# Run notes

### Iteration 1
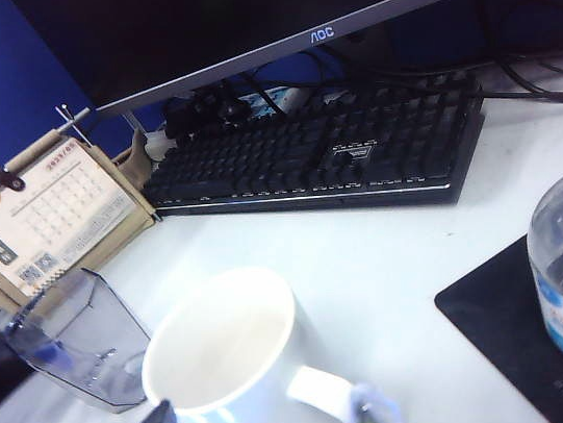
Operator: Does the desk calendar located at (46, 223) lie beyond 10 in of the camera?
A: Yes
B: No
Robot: A: Yes
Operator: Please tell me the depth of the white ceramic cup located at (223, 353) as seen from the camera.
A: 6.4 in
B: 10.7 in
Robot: B: 10.7 in
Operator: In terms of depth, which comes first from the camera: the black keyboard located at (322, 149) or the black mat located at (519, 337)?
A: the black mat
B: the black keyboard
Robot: A: the black mat
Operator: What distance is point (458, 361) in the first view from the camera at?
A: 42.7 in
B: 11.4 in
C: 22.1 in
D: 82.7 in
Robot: B: 11.4 in

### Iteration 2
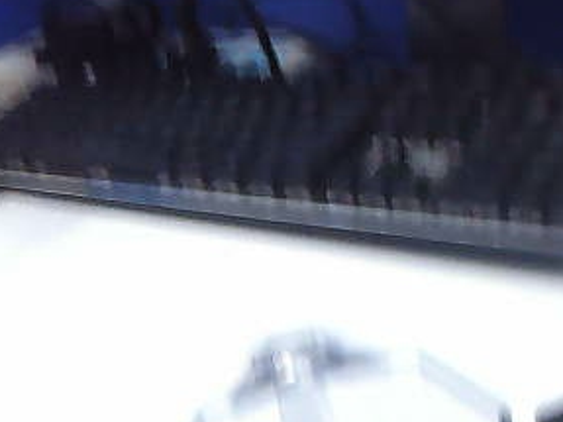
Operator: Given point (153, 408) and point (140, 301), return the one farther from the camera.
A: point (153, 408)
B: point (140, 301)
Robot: B: point (140, 301)
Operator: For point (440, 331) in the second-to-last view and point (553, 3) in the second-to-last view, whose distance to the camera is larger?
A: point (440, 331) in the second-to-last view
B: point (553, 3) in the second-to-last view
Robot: B: point (553, 3) in the second-to-last view
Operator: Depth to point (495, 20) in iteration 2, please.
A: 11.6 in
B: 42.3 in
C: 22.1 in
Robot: C: 22.1 in
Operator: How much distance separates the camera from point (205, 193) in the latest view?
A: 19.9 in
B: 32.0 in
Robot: A: 19.9 in
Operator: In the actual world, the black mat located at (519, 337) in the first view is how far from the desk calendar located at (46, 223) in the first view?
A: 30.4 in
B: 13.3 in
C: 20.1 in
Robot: C: 20.1 in
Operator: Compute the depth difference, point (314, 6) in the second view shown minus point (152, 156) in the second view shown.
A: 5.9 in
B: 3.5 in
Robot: A: 5.9 in
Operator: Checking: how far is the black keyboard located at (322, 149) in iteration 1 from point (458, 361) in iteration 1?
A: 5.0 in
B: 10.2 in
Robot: B: 10.2 in
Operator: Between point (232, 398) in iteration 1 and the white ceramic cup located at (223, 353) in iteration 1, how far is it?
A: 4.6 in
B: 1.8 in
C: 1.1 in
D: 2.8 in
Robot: D: 2.8 in
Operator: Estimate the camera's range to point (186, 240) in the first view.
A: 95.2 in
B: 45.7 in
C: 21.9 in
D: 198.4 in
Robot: C: 21.9 in
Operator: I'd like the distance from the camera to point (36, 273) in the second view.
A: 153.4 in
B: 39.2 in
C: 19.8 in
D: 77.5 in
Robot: C: 19.8 in
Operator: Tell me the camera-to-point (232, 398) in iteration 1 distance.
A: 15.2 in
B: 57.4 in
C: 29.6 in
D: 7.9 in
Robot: D: 7.9 in
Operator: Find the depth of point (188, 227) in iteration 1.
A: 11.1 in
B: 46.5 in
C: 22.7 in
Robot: C: 22.7 in
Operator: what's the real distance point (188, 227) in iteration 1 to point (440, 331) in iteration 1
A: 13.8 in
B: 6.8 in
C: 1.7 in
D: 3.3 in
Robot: A: 13.8 in
